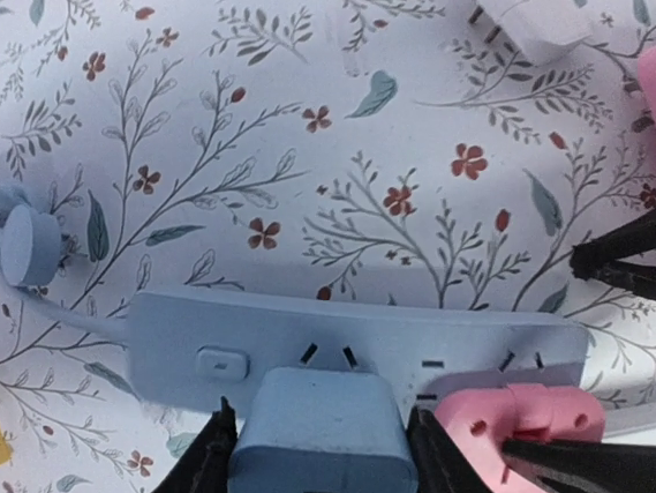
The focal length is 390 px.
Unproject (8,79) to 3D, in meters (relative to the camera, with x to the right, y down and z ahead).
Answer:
(-0.203, -0.104, 0.176)

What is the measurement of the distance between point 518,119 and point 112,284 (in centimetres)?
20.4

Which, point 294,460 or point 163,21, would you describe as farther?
point 163,21

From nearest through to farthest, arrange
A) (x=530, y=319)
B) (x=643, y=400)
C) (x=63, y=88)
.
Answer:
(x=530, y=319), (x=643, y=400), (x=63, y=88)

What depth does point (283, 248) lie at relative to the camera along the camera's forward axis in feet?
0.534

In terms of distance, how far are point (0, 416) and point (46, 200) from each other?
140 millimetres

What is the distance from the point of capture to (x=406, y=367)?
119mm

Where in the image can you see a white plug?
(522, 5)

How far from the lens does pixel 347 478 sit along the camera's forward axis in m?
0.074

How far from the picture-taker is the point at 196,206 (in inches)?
6.51

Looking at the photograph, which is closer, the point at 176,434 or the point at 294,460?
the point at 294,460

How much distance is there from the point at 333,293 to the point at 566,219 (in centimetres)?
11.1

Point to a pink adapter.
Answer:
[509,411]

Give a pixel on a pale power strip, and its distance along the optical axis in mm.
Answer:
[186, 345], 116 mm

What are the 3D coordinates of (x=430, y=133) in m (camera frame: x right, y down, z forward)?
(0.045, -0.049, 0.161)

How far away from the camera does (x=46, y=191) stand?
0.170m

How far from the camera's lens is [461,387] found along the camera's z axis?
0.121m

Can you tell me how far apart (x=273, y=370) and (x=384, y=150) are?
3.93 inches

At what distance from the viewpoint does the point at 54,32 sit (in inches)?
6.89

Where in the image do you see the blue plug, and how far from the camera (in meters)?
[322,443], 0.076 meters

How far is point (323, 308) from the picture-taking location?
0.410ft
